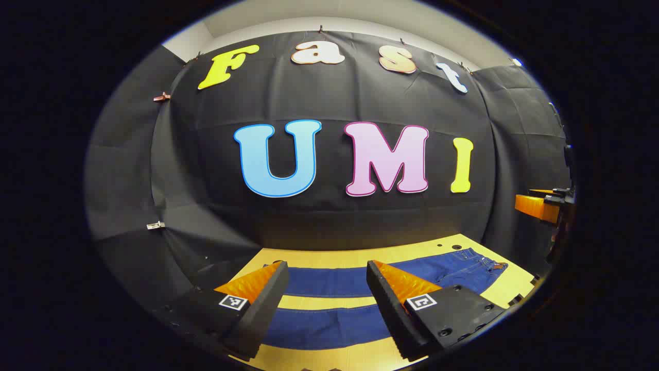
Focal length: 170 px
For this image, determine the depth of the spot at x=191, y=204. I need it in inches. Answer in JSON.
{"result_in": 21.8}

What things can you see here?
I can see blue trousers, a wooden table, gripper fingers, a black curtain and colourful letters.

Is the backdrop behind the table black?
Yes, it's black.

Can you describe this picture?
A fisheye view shows two black and orange gripper fingers over a pair of dark blue trousers on a pale wooden table, with colourful letters on a black curtain behind.

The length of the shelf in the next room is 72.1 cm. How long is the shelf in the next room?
The shelf in the next room is 72.1 cm long.

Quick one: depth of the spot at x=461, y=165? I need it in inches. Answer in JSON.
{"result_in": 21.3}

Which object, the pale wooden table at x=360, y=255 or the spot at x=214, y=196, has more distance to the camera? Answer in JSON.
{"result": "pale wooden table at x=360, y=255"}

